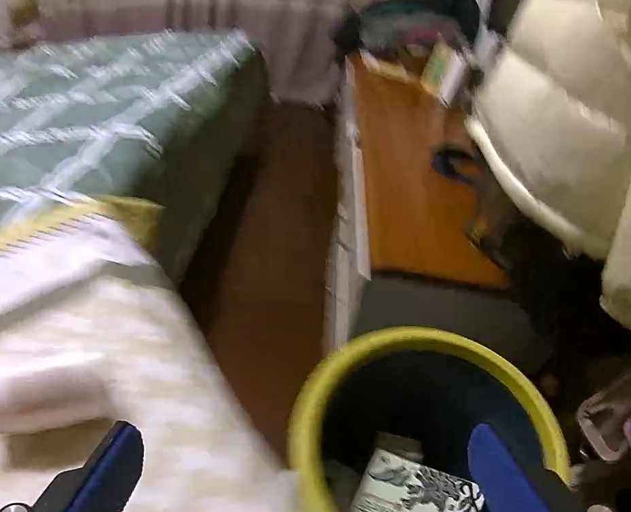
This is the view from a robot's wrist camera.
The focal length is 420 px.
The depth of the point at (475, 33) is 1779 millimeters.
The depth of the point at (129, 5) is 2335 millimeters.
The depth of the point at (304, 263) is 1553 millimeters.
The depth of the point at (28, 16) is 2256 millimeters.
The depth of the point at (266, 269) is 1502 millimeters.
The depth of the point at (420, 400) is 382 millimeters.
